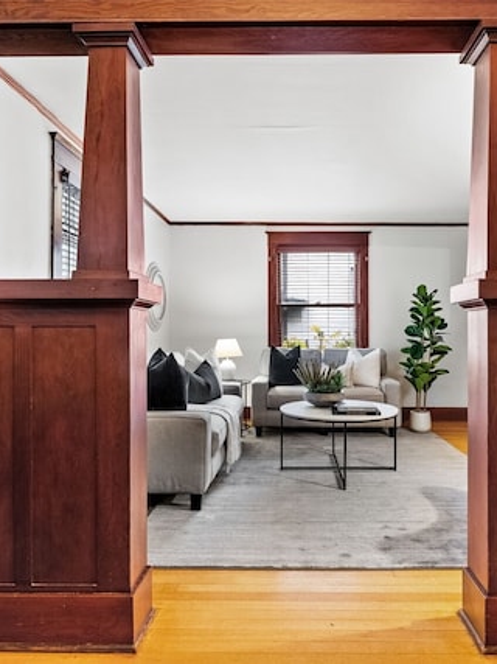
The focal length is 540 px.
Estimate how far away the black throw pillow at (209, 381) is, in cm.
473.4
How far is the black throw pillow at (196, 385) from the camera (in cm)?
437.9
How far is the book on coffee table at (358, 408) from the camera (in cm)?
435.5
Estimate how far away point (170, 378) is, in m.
3.53
